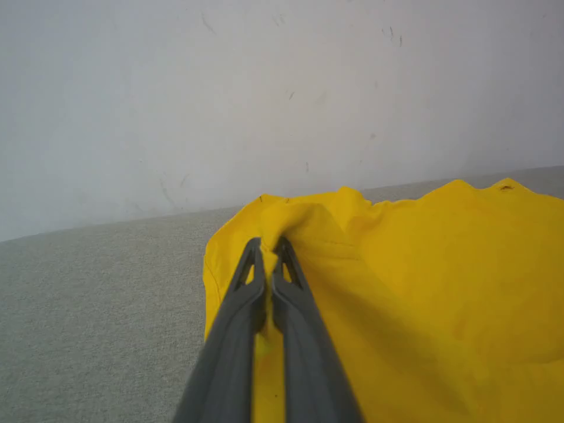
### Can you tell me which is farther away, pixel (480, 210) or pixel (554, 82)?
pixel (554, 82)

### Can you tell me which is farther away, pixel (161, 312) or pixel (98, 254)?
pixel (98, 254)

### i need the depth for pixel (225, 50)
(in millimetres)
417

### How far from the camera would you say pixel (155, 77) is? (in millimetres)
420

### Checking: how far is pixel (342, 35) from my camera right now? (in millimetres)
432

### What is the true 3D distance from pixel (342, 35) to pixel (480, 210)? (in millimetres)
317

